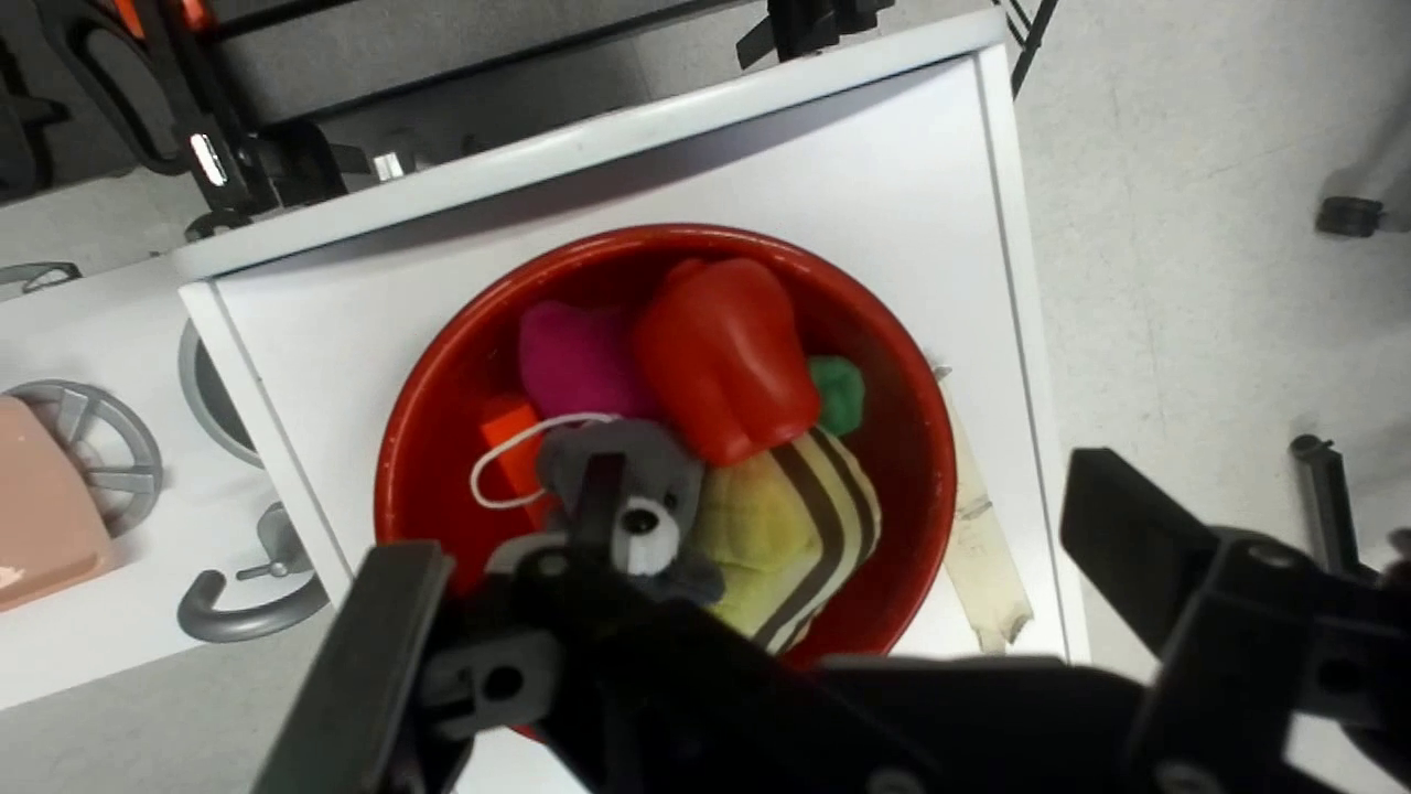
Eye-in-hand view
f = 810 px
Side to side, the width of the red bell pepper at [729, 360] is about 1.5 inches.
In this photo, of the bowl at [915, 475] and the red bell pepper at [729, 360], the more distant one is the bowl.
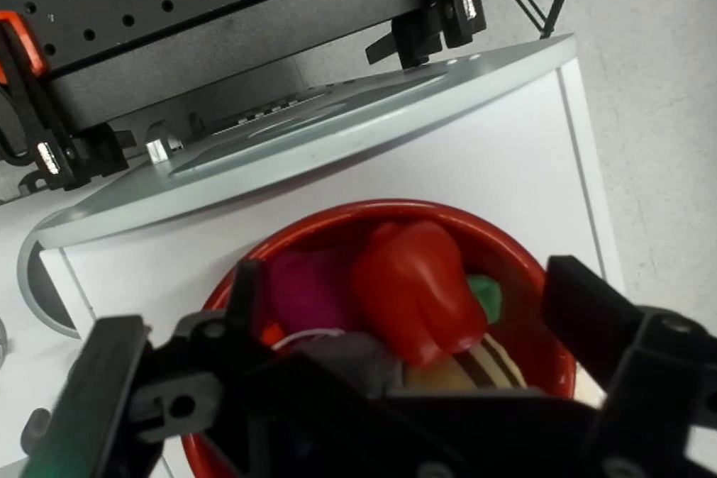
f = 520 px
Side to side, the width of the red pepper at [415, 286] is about 1.5 inches.
